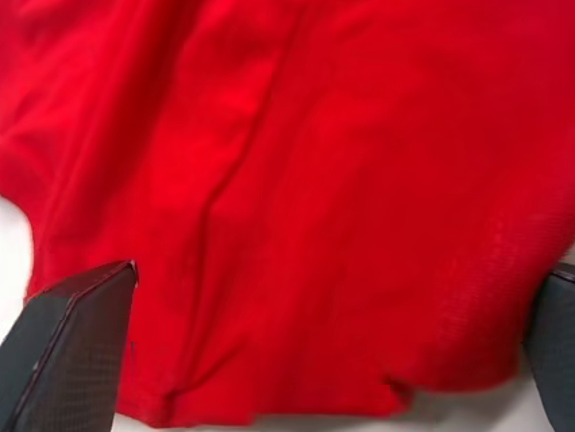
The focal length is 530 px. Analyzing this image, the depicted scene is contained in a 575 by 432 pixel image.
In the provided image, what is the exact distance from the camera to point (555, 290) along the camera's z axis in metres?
0.081

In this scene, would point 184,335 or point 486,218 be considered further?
point 184,335

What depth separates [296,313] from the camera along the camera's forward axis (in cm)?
11.0

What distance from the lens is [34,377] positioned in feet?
0.195

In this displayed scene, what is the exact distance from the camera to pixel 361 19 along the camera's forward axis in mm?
120

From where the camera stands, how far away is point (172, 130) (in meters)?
0.150

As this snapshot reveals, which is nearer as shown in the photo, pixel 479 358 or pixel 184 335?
pixel 479 358

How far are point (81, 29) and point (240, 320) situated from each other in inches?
5.52

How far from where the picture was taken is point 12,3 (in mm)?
230

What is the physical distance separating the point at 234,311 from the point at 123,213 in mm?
50

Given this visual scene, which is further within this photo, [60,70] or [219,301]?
[60,70]

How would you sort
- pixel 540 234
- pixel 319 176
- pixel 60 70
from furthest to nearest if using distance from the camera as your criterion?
pixel 60 70
pixel 319 176
pixel 540 234

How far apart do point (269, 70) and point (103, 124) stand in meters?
0.057

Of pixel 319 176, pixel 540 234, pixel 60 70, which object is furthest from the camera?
pixel 60 70

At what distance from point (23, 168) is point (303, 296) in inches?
5.45

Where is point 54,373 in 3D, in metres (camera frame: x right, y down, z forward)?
(-0.028, 0.019, 0.062)

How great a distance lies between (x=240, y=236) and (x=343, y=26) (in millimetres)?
54

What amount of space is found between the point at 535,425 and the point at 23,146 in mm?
190

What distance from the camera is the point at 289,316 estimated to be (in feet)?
0.363

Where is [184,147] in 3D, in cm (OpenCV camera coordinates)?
(-2.8, -1.9, 14.5)

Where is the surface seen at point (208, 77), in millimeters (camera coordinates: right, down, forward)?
(-21, -37, 144)

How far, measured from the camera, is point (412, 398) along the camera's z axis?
10.4cm

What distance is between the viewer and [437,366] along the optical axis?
0.322 ft
